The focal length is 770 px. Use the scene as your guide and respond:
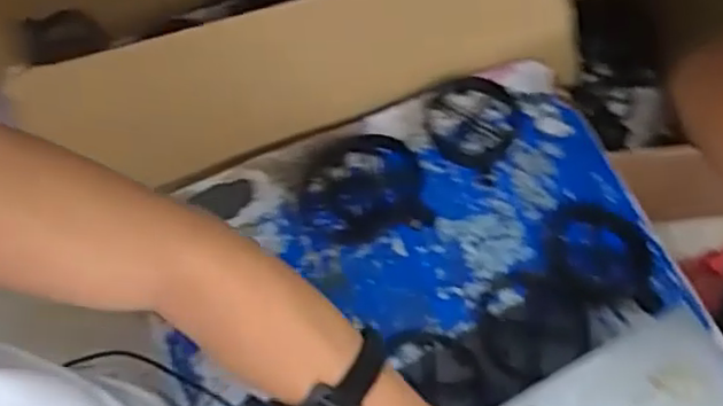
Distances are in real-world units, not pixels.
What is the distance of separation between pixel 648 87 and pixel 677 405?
47.68 inches

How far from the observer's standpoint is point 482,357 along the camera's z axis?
2.357 feet

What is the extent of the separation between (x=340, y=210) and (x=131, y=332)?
9.16 inches

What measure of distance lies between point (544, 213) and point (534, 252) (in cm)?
4.9

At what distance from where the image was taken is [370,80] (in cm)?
87.9

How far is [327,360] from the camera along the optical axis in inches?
18.20

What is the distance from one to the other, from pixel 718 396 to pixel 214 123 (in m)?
0.570

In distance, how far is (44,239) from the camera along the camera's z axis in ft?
1.123

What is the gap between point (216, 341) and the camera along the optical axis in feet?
1.439

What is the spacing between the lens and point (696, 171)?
48.03 inches

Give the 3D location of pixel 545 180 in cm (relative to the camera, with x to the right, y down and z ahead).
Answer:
(19.5, -2.4, 80.8)

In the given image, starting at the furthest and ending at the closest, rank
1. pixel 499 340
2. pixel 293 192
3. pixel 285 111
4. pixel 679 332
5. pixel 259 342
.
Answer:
pixel 285 111
pixel 293 192
pixel 499 340
pixel 679 332
pixel 259 342

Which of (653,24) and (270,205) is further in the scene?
(653,24)

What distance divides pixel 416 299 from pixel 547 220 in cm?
16.3

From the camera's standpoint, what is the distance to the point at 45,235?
1.122 feet

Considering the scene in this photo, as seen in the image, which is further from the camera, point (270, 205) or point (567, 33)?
point (567, 33)

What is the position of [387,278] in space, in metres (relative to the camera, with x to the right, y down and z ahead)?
(0.026, 0.074, 0.758)

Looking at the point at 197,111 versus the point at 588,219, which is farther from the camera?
the point at 197,111

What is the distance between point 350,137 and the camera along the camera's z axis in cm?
81.9

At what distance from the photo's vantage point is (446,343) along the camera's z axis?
0.724m

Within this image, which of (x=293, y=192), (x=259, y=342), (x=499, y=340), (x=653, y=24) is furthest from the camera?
(x=653, y=24)

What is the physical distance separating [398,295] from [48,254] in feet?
1.457

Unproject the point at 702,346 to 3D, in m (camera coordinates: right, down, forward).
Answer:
(0.252, 0.106, 0.566)
